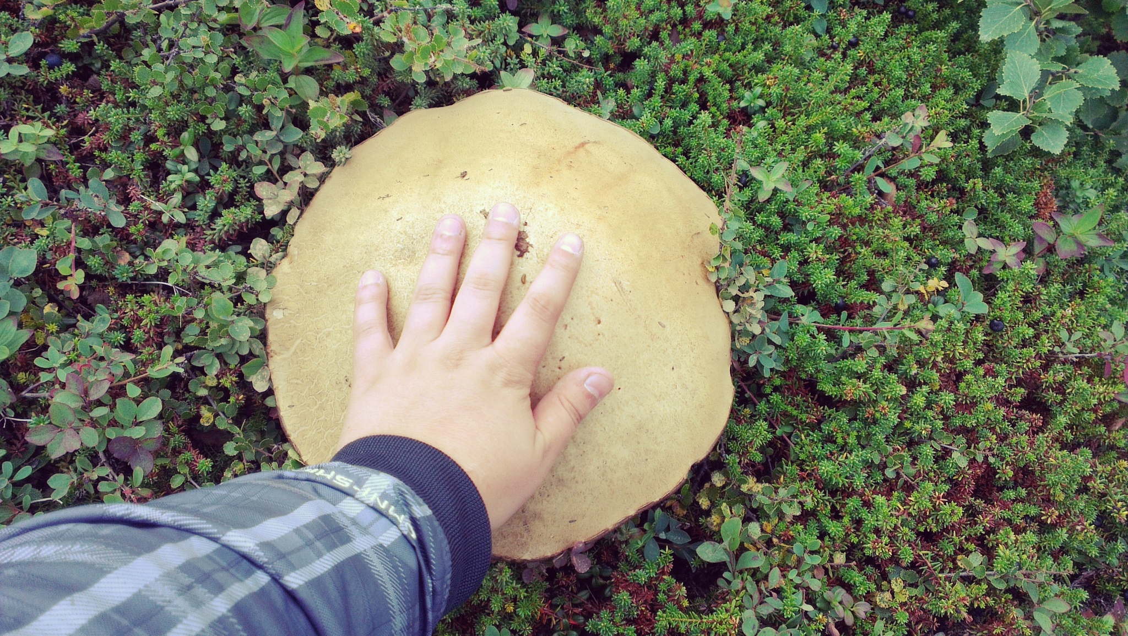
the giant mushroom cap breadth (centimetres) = 25.4
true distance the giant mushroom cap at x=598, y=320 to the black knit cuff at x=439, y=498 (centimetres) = 12.7
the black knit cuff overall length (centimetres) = 8.2
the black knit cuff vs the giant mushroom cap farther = giant mushroom cap
